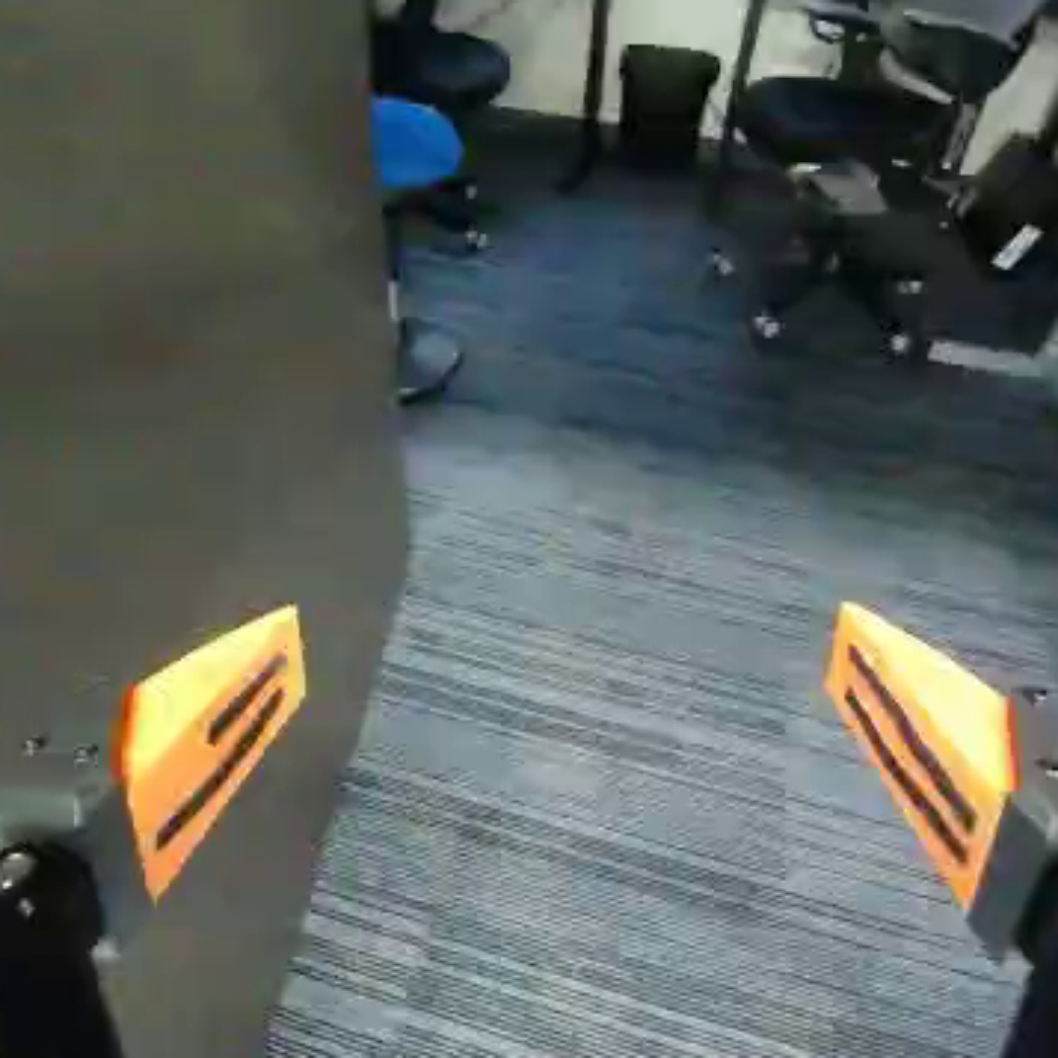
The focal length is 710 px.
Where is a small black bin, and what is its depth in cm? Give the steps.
Location: (665, 81)
Edges: (623, 108), (703, 108)
Size in pixels = 703 - 623 = 80 px
Physical size ≈ 30.3 cm
Depth = focal length * physical size / size in pixels = 710 * 30.3 / 80 = 268.9 cm
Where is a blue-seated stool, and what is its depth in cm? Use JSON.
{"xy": [416, 140], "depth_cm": 128.6}
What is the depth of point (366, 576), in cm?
97.9
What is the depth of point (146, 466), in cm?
43.2
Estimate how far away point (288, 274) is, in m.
0.608
